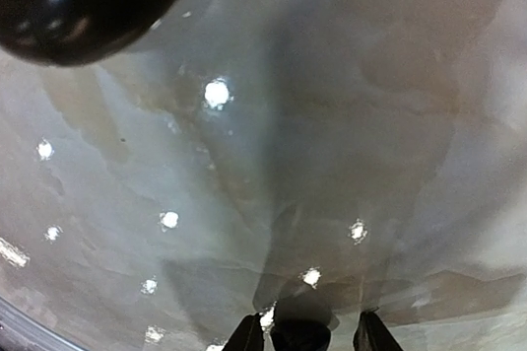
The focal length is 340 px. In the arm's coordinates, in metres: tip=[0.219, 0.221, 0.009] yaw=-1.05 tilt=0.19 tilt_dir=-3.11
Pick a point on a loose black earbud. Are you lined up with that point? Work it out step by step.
Loose black earbud: pixel (298, 339)
Going straight down, the gripper lands at: (309, 329)
Gap right in the image ≈ -0.003 m
Gap up in the image ≈ -0.001 m
Image right, in the arm's axes = (cos(yaw), sin(yaw)) = (cos(-1.05), sin(-1.05)) = (0.498, -0.867)
Image up, in the arm's axes = (-sin(yaw), cos(yaw)) = (0.867, 0.498)
Move = gap right * image right + gap up * image up = -0.003 * (0.498, -0.867) + (-0.001) * (0.867, 0.498) = (-0.002, 0.002) m
Goal = tip + move = (0.219, 0.221) + (-0.002, 0.002) = (0.217, 0.223) m
Distance to move = sqrt((-0.002)^2 + 0.002^2) = 0.003 m
Lined up (within 0.02 m)? 0.003 < 0.02, so yes
